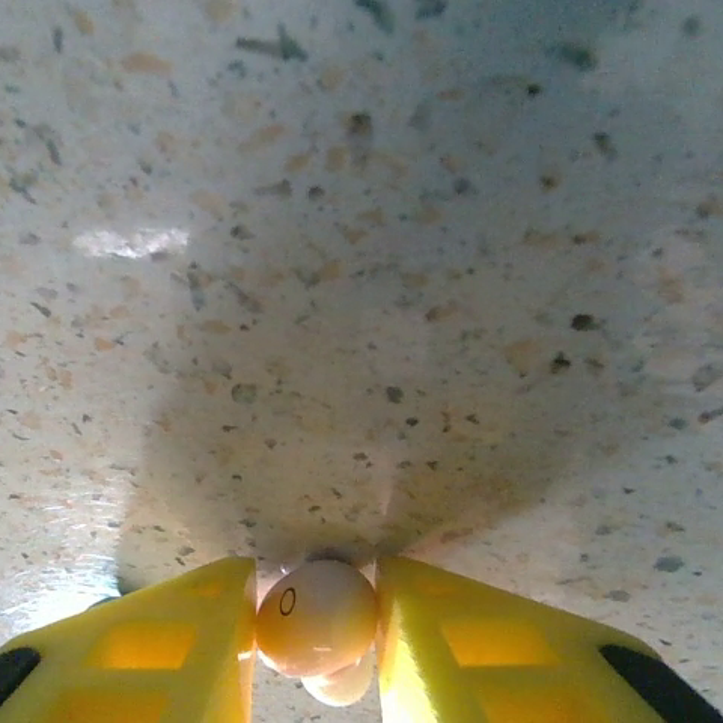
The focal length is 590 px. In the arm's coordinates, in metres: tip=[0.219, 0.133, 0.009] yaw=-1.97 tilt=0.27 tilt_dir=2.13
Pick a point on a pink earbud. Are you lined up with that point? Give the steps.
Pink earbud: at (320, 615)
Where the gripper would land: (315, 586)
Offset right in the image ≈ 0.002 m
Offset up in the image ≈ 0.006 m, ignoring height (the point only appears below the landing spot because of the viewpoint)
Image right, in the arm's axes = (cos(yaw), sin(yaw)) = (cos(-1.97), sin(-1.97)) = (-0.389, -0.921)
Image up, in the arm's axes = (-sin(yaw), cos(yaw)) = (0.921, -0.389)
Move = offset right * image right + offset up * image up = 0.002 * (-0.389, -0.921) + 0.006 * (0.921, -0.389) = (0.005, -0.004) m
Goal = tip + move = (0.219, 0.133) + (0.005, -0.004) = (0.224, 0.129) m
Distance to move = sqrt(0.005^2 + (-0.004)^2) = 0.006 m
Lined up (within 0.02 m)? 0.006 < 0.02, so yes
